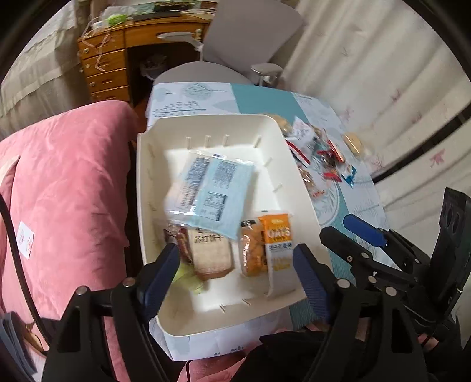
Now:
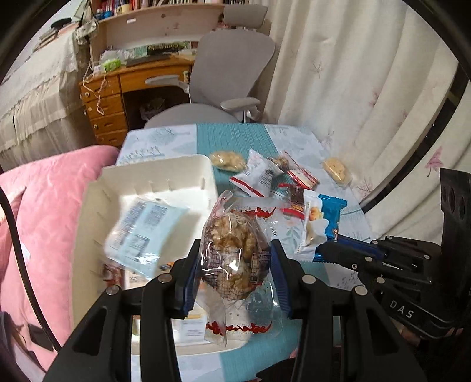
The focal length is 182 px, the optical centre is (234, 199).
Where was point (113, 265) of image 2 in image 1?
[174, 230]
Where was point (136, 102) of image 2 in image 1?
[137, 58]
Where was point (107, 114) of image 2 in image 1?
[107, 71]
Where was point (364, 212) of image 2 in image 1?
[374, 183]
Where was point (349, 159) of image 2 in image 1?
[365, 137]
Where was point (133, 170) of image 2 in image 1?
[194, 123]
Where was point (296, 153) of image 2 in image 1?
[322, 124]
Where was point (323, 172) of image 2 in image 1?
[343, 144]
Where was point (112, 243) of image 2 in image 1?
[179, 203]
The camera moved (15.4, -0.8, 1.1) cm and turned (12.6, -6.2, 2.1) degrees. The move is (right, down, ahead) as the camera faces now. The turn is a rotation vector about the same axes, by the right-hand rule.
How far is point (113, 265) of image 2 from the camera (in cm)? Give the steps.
In image 1: (174, 230)
Lens distortion: too large to triangulate
Depth ≈ 25.2 cm
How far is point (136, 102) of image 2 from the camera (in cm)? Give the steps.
In image 1: (137, 58)
Lens distortion: too large to triangulate
Depth ≈ 121.4 cm
